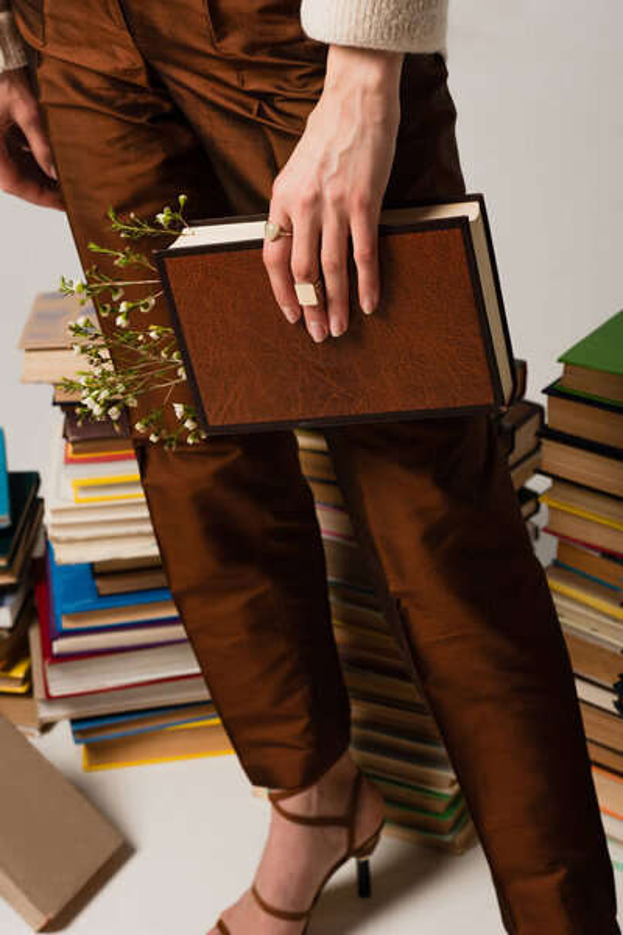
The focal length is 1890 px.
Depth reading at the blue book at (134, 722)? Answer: 1.91 m
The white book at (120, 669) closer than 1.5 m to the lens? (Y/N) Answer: N
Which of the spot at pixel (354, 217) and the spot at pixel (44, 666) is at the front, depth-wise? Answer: the spot at pixel (354, 217)
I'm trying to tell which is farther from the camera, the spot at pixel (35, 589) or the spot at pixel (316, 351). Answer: the spot at pixel (35, 589)
